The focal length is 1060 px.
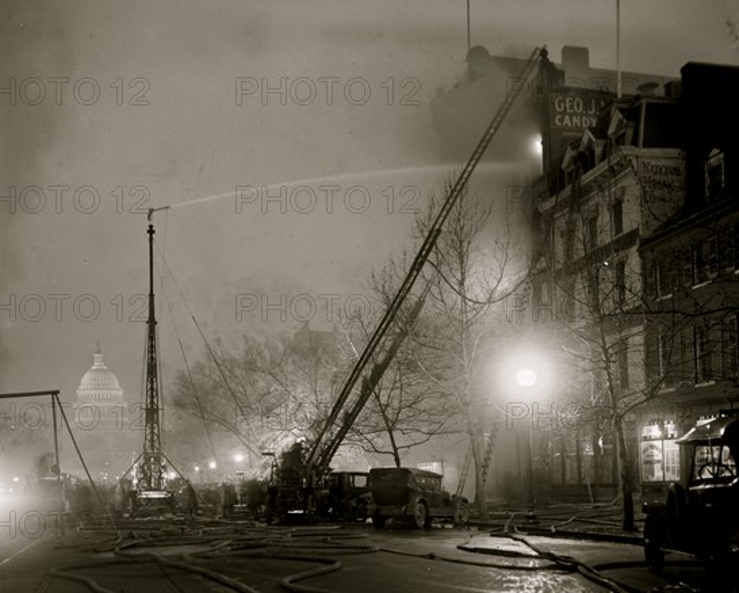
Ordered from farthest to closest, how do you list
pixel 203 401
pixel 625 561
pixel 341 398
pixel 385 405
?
1. pixel 203 401
2. pixel 385 405
3. pixel 341 398
4. pixel 625 561

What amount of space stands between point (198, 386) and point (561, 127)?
108 feet

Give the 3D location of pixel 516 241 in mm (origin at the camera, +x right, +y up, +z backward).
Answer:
(6337, 2365, -45811)

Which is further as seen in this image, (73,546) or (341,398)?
(341,398)

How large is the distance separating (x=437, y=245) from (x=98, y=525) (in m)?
15.9

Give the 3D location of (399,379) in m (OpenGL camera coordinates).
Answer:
(1.28, -3.49, -44.49)

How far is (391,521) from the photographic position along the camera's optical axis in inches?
1409

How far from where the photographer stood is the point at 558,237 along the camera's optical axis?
171 ft

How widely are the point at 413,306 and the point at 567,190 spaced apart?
47.0 feet

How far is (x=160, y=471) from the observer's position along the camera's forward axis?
4718 cm

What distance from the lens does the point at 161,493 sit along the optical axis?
44589 mm

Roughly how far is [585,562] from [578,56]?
51662 millimetres

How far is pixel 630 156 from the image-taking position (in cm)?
4521

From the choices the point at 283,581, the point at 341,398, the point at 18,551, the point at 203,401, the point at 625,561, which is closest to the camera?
the point at 283,581

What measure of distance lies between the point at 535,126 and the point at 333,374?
20.4 metres

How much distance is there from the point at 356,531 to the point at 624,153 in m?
22.2

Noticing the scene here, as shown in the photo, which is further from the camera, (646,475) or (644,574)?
(646,475)

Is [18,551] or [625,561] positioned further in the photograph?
[18,551]

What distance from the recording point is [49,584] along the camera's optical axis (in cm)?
1611

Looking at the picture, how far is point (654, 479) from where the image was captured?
40358 mm

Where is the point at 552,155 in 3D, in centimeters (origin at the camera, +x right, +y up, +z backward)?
(973, 751, -5632)

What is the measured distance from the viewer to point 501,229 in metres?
57.2

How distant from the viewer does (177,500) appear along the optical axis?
173ft
